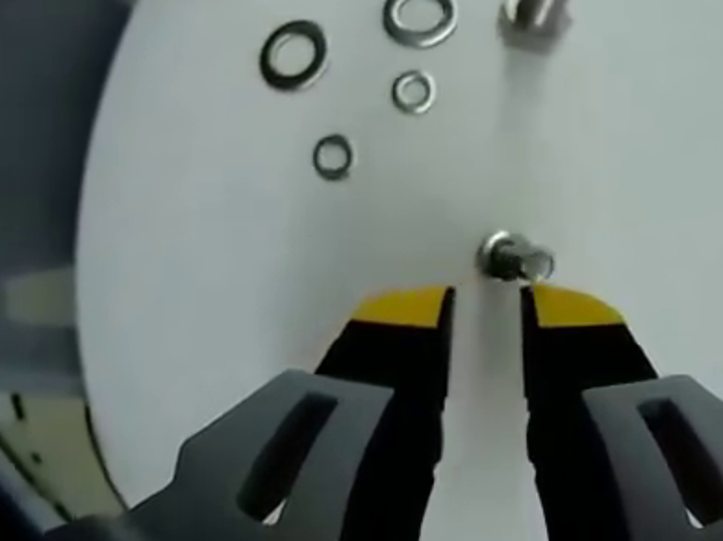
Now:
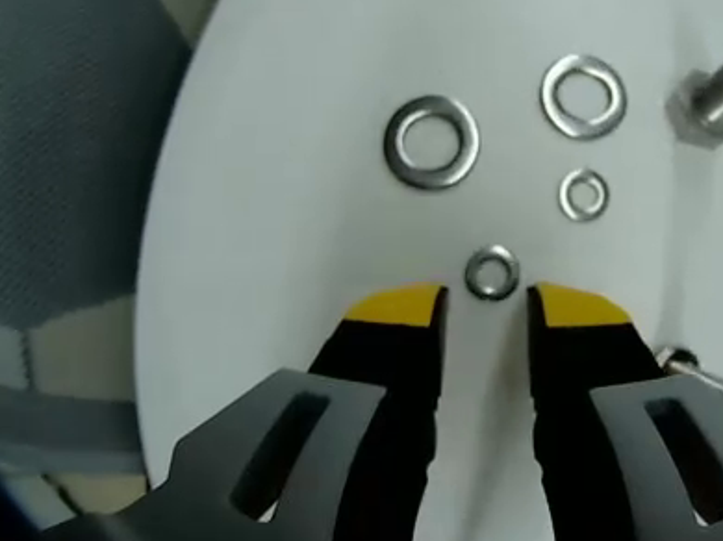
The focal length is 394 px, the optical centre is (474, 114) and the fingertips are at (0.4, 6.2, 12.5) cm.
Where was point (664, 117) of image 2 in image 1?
[495, 27]
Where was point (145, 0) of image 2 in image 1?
out of view
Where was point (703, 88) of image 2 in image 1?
out of view
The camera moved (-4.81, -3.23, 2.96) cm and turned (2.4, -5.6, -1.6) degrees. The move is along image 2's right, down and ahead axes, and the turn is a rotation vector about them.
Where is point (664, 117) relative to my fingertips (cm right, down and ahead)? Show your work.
In image 1: (495, 27)
Lens distortion: too large to triangulate
Estimated depth ≈ 14.8 cm
Right of the camera ≈ 7.8 cm
Down from the camera ≈ 0.1 cm
Offset = (right, down, depth) - fingertips = (7.8, 0.1, 14.8) - (0.4, 6.2, 12.5) = (7.4, -6.1, 2.3) cm
Between the fingers? no
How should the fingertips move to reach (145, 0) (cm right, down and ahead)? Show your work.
In image 1: out of view, so can't triangulate
Estimated depth ≈ 16.1 cm
Right of the camera ≈ -19.1 cm
Down from the camera ≈ -6.6 cm
Offset = (right, down, depth) - fingertips = (-19.1, -6.6, 16.1) - (0.4, 6.2, 12.5) = (-19.5, -12.8, 3.6) cm
Between the fingers? no
